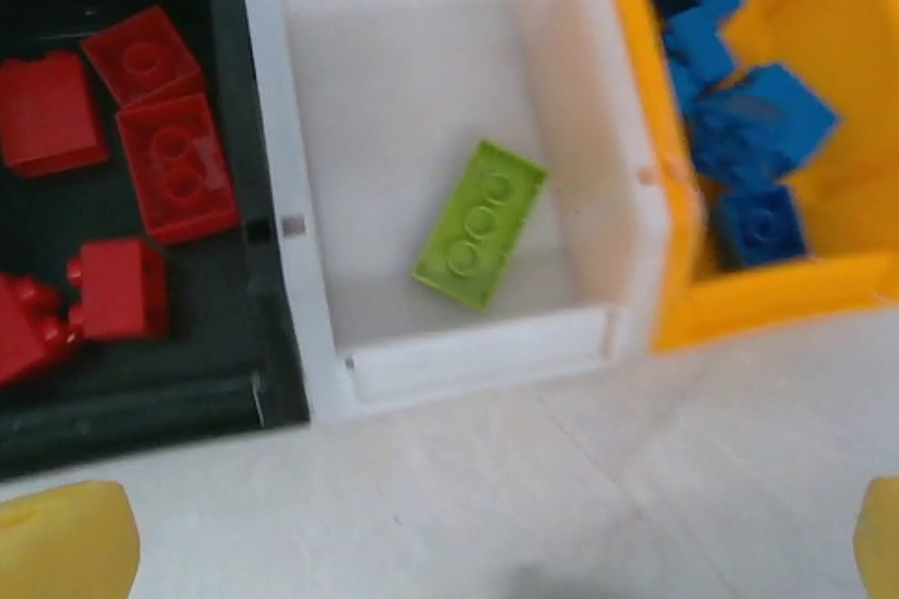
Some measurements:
Q: If this photo were mirrored horizontally, on which side of the gripper would the blue block located at (754, 223) appear, right or left?
A: Left.
Q: To keep clear of the red square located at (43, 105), which way should the gripper head, right or left, from the camera's view?
A: Right.
Q: If the red square were moved to the opposite side of the gripper, would it then be to the left of the gripper from the camera's view?
A: No.
Q: From the camera's perspective, is 'to the left of the blue block located at (754, 223)' a wrong description of where the lime green lego located at (485, 214) is?
A: No.
